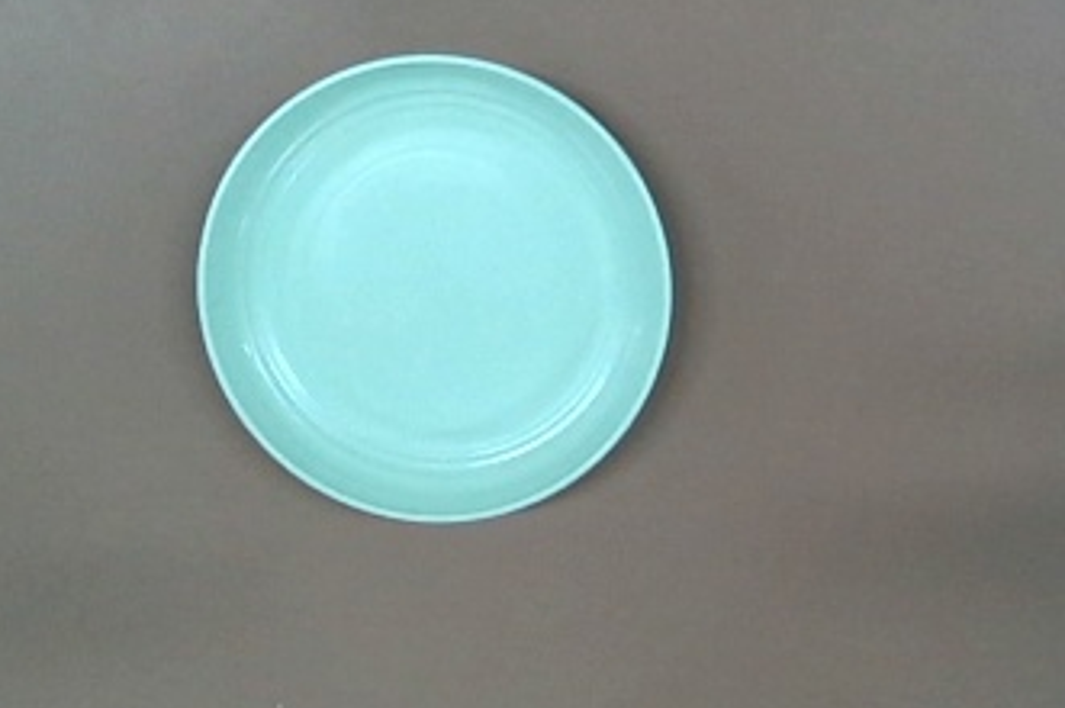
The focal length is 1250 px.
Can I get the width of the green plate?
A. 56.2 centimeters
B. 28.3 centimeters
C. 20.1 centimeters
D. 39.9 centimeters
C. 20.1 centimeters
